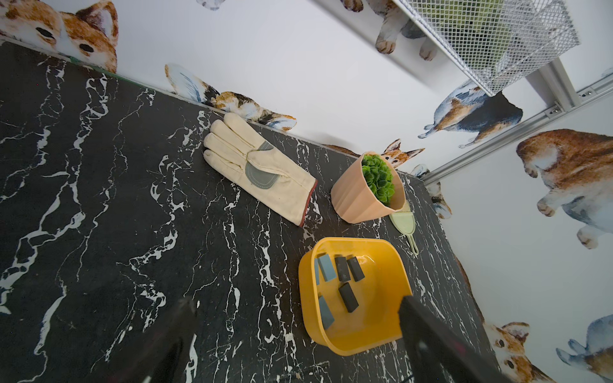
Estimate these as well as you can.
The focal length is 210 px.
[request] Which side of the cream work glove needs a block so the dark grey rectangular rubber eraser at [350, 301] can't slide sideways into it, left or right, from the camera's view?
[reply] right
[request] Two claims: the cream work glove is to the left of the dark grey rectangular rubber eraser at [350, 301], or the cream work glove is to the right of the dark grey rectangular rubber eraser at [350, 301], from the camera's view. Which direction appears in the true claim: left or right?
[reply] left
